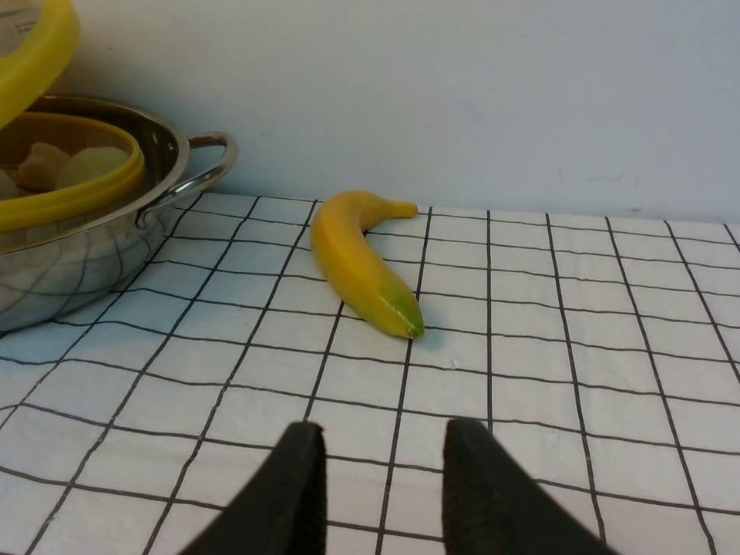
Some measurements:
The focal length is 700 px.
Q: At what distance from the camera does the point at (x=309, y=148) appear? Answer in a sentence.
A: Along the camera's viewing axis, the point at (x=309, y=148) is 22.4 inches out.
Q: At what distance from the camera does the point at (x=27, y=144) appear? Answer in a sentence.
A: Along the camera's viewing axis, the point at (x=27, y=144) is 20.8 inches out.
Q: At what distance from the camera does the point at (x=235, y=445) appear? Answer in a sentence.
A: Along the camera's viewing axis, the point at (x=235, y=445) is 13.5 inches out.
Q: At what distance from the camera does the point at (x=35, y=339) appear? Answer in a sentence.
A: Along the camera's viewing axis, the point at (x=35, y=339) is 16.2 inches out.
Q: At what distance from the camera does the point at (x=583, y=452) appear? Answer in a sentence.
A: Along the camera's viewing axis, the point at (x=583, y=452) is 13.5 inches out.
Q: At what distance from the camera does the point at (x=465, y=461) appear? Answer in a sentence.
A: Along the camera's viewing axis, the point at (x=465, y=461) is 3.9 inches out.
